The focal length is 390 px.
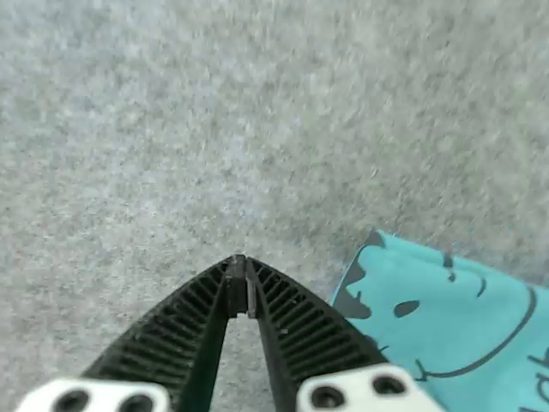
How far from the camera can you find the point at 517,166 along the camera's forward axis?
0.172 metres

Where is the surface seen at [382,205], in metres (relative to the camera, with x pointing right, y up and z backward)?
(0.050, -0.001, -0.168)

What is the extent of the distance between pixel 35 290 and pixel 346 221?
12.9cm

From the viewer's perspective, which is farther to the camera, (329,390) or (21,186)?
(21,186)

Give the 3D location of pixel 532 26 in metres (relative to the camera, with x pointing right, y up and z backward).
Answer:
(0.113, 0.075, -0.165)

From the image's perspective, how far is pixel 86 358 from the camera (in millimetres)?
162

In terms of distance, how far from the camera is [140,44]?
149 mm

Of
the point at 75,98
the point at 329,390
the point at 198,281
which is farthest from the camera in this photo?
the point at 75,98

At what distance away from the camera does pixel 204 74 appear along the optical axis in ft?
0.502

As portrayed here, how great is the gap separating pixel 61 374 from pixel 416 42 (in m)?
0.199

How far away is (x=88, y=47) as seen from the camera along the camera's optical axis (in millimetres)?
148

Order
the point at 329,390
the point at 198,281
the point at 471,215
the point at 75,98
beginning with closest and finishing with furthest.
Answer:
the point at 329,390
the point at 198,281
the point at 75,98
the point at 471,215

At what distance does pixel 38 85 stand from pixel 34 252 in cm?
6.4

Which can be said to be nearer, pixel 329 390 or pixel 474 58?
pixel 329 390

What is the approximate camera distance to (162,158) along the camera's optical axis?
155mm

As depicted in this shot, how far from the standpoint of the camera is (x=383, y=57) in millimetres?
160

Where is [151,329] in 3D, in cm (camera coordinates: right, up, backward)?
(-2.7, -3.0, -9.2)

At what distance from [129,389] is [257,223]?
9.6cm

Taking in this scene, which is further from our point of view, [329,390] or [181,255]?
[181,255]

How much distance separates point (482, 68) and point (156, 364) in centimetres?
16.7

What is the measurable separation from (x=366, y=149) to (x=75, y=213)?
120 mm

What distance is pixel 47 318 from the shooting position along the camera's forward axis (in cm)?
15.8

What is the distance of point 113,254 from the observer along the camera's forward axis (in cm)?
15.7
